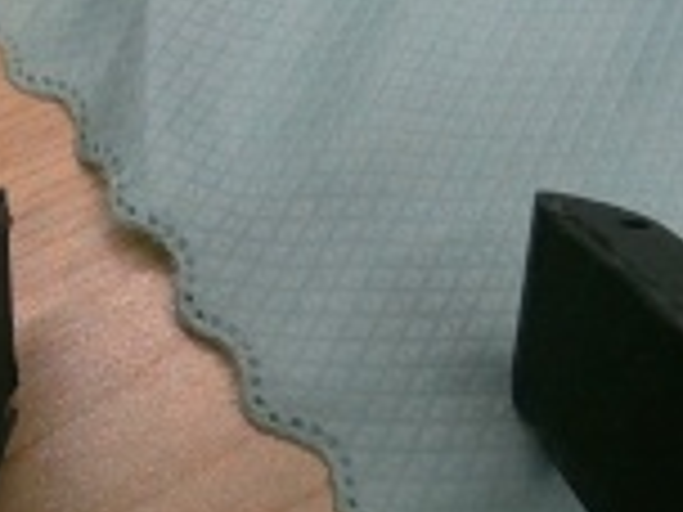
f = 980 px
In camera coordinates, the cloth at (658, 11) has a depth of 5.7 inches.
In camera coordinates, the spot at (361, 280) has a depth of 4.6 inches.
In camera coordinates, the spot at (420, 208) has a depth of 4.8 inches.
